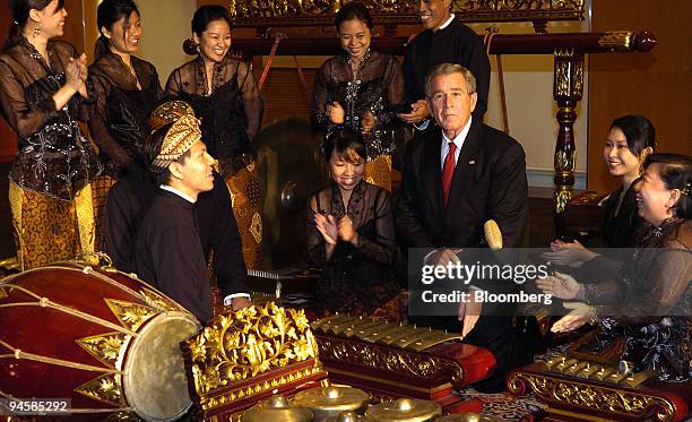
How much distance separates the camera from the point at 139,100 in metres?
4.42

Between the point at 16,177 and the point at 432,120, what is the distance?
1621 mm

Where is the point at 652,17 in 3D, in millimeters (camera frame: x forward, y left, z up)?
(6695, -1879, 1184)

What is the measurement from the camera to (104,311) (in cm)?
255

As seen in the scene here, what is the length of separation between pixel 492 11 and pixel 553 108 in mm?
2786

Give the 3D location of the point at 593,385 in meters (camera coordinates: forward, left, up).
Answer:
(2.78, -0.63, -0.44)

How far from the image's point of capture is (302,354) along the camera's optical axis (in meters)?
2.59

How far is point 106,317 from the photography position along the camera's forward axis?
2537 mm

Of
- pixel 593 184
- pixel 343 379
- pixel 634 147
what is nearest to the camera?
pixel 343 379

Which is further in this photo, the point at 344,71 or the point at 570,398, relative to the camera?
the point at 344,71

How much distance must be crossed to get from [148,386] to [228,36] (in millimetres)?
2366

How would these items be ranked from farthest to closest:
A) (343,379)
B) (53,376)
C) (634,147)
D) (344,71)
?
(344,71) → (634,147) → (343,379) → (53,376)

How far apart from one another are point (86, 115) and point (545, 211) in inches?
130

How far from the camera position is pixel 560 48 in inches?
173

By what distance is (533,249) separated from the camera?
13.7 feet

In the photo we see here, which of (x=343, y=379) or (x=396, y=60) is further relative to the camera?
(x=396, y=60)

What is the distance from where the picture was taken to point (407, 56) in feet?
14.7

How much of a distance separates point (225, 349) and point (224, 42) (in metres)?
2.37

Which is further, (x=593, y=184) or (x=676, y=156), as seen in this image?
(x=593, y=184)

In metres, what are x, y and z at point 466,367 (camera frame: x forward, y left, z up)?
(2.80, -0.31, -0.40)

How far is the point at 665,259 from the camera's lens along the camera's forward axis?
2.85 metres

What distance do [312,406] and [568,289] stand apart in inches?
46.7

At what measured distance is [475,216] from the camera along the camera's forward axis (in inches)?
146
